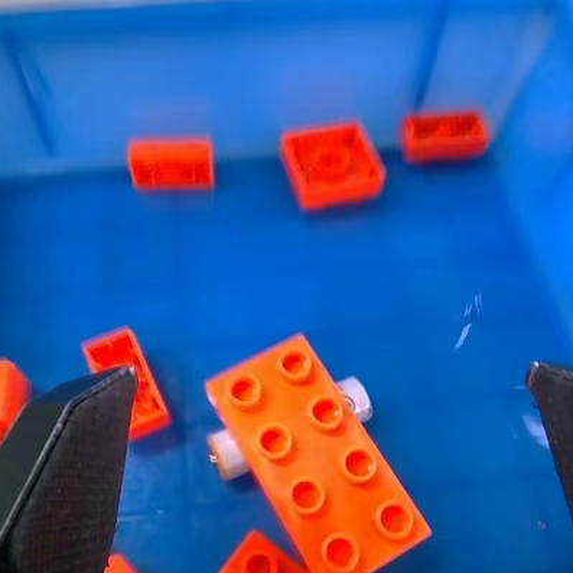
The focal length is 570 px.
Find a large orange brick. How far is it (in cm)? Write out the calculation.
Pixel: (319, 462)
Opposite edges: (248, 360), (380, 567)
Span in the image = sqrt((380 - 248)**2 + (567 - 360)**2) = 246 px
True span ~ 6.5 cm
Distance from the camera = focal length * true span / span in the image = 570 * 6.5 / 246 = 15.1 cm
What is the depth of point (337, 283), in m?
0.204
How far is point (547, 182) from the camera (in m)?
0.204
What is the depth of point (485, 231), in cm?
21.6
